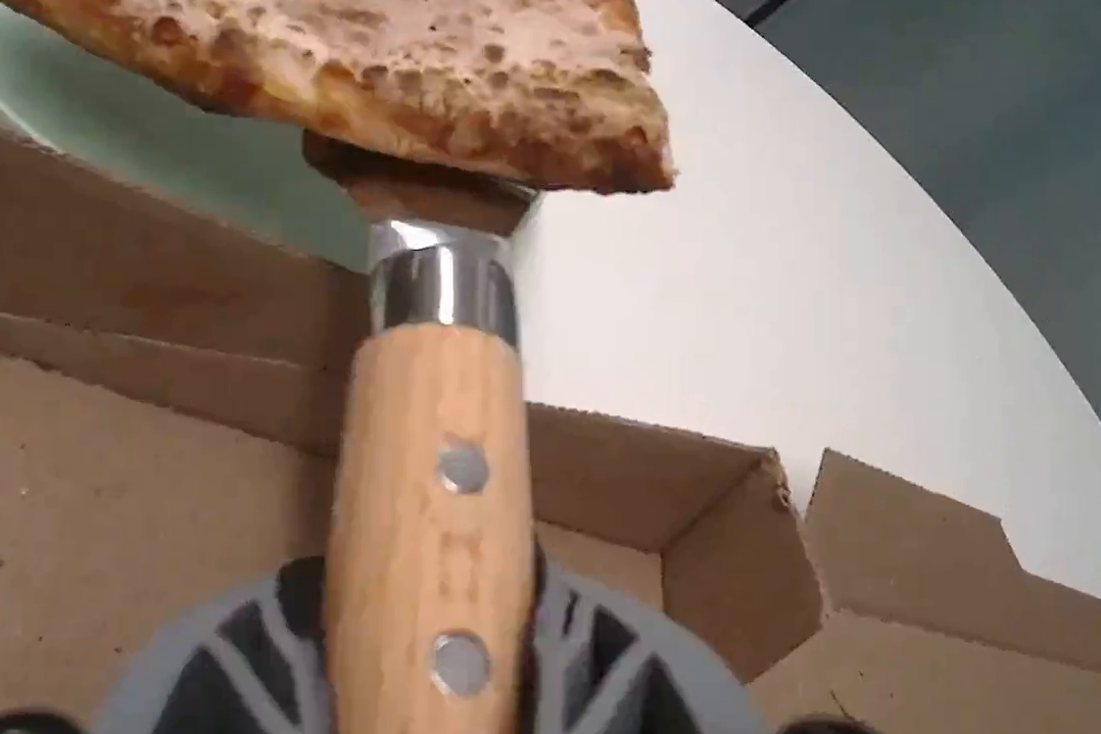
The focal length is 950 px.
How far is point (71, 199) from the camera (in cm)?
14.3
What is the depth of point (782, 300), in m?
0.340
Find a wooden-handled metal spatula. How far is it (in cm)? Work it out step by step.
Location: (426, 572)
Endpoints: (324, 623), (529, 629)
Size in the image = √((529 - 324)² + (629 - 623)²) = 205 px
Actual size ≈ 2.0 cm
Distance = focal length × actual size / size in the image = 950 × 2.0 / 205 = 9.3 cm
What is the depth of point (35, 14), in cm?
15.4
